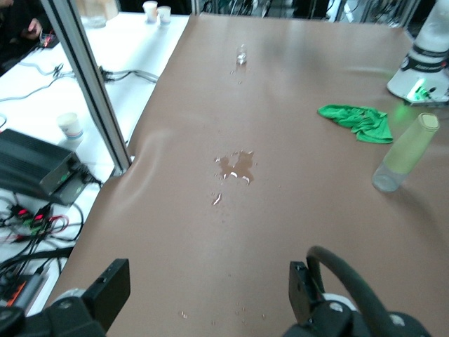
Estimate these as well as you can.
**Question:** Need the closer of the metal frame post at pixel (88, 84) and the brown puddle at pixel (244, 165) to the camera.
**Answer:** The metal frame post, it seems.

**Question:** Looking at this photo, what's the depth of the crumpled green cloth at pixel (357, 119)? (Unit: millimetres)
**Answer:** That's 934 mm.

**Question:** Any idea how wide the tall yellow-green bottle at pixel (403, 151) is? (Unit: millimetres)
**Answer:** The tall yellow-green bottle at pixel (403, 151): about 71 mm.

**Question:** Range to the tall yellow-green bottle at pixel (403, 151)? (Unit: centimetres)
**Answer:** 66.9 cm.

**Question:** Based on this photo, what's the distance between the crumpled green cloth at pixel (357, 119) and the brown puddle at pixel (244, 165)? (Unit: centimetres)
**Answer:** It's about 43.9 cm.

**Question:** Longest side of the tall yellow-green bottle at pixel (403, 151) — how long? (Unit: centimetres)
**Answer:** close to 23.7 cm

